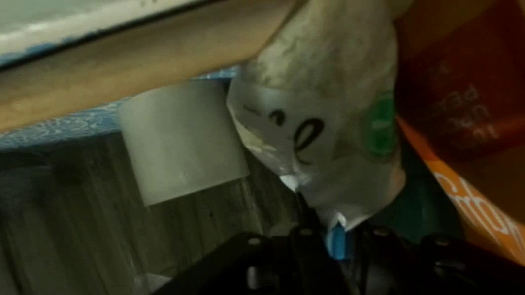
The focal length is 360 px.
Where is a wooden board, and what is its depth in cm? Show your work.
Position in the image: (85, 74)
Opposite edges: (104, 37), (123, 97)
Apparent size = √((123 − 104)² + (97 − 37)²) = 63 px
Physical size ≈ 1.6 cm
Distance from the camera = focal length × physical size / apparent size = 360 × 1.6 / 63 = 9.1 cm
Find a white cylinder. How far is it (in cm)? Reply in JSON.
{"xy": [183, 143], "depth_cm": 16.4}
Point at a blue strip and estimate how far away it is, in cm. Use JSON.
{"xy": [339, 243], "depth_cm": 14.1}
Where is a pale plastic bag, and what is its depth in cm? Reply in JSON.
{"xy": [316, 112], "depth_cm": 11.4}
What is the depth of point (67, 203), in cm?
22.4
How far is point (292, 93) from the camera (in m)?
0.108
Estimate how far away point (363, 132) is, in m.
0.121
